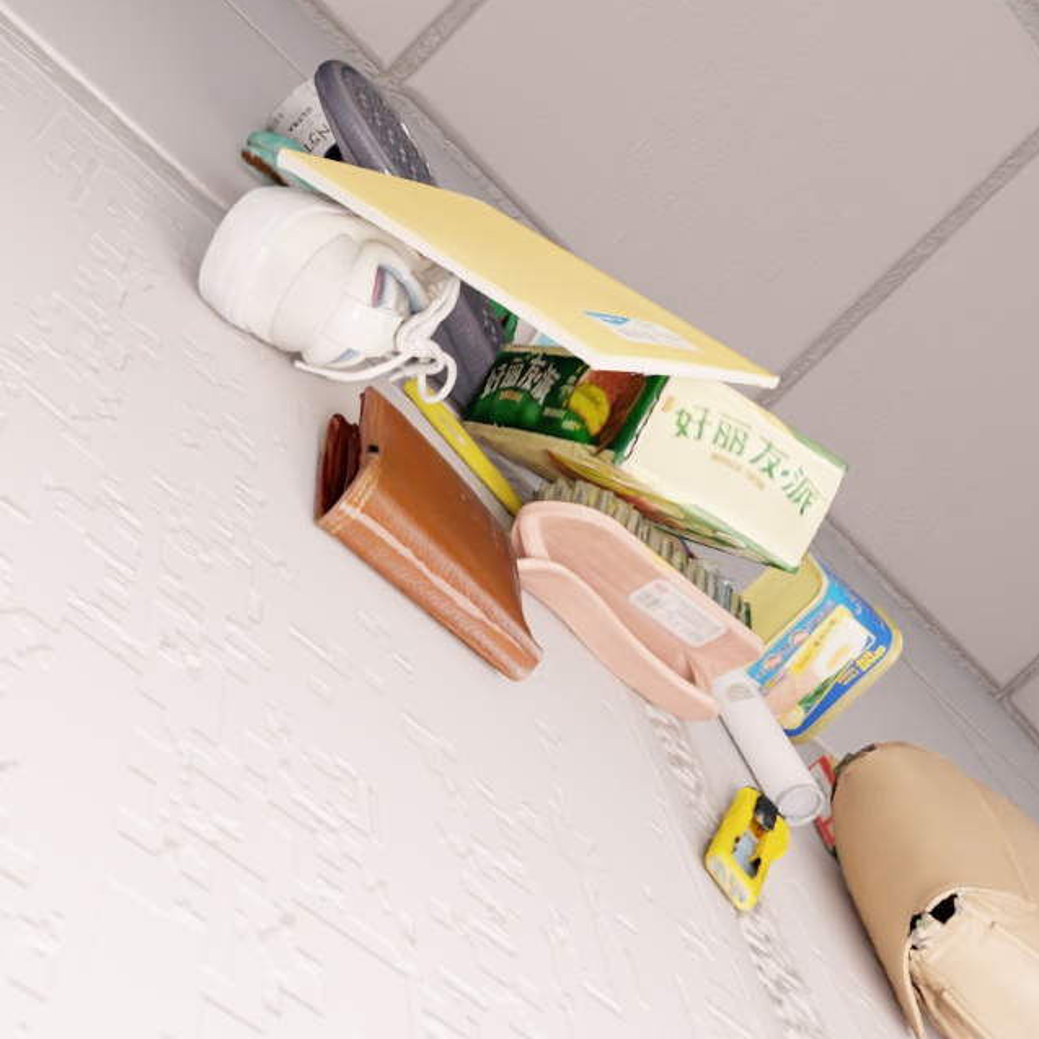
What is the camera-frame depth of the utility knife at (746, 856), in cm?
65.8
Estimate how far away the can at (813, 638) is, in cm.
93.0
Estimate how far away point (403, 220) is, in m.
0.968
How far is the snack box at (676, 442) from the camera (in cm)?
80.0
